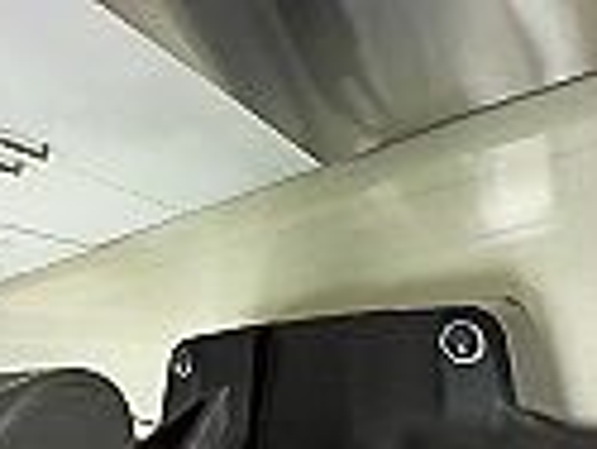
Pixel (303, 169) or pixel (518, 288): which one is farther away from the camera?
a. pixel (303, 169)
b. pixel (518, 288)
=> a. pixel (303, 169)
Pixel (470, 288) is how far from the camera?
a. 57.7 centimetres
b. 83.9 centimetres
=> b. 83.9 centimetres
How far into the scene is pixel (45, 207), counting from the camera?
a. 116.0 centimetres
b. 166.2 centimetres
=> a. 116.0 centimetres
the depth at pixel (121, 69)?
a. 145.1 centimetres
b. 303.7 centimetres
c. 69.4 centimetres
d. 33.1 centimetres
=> c. 69.4 centimetres
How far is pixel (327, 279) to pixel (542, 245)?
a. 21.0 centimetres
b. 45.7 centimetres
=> b. 45.7 centimetres
